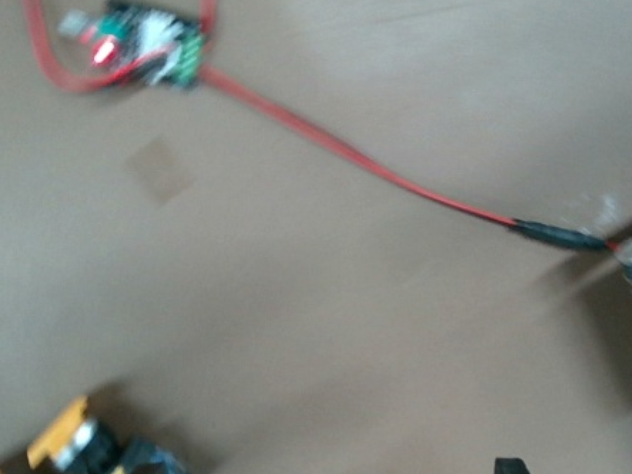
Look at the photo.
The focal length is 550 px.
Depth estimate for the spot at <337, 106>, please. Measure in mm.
Close to 306 millimeters.
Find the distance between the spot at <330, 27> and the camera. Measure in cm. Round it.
Depth: 30 centimeters.
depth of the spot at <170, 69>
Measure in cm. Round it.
About 29 centimeters.
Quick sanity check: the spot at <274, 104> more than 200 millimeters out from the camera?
yes
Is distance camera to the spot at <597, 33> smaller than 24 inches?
yes
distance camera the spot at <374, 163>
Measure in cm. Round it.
Its depth is about 31 centimeters.
